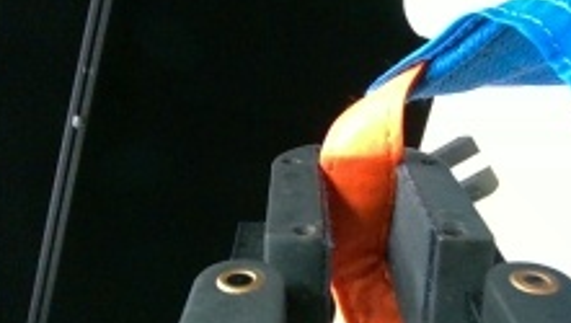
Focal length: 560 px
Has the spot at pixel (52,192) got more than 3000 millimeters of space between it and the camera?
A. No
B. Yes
A
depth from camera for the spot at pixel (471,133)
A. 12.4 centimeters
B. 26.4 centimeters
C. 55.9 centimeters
C
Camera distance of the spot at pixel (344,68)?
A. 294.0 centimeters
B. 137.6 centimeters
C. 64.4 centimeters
B
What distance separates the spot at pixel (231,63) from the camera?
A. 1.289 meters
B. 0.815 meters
A
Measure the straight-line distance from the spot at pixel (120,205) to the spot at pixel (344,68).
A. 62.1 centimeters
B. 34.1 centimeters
A
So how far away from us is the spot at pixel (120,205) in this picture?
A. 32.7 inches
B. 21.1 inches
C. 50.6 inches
C
